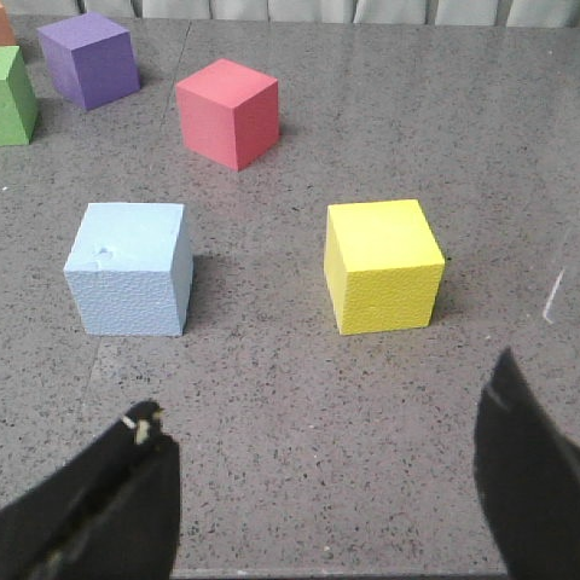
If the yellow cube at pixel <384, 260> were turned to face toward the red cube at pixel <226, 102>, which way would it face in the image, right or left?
Left

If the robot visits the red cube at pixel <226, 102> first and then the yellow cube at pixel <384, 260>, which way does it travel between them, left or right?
Right

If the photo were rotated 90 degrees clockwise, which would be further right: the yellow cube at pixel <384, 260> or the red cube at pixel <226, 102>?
The red cube

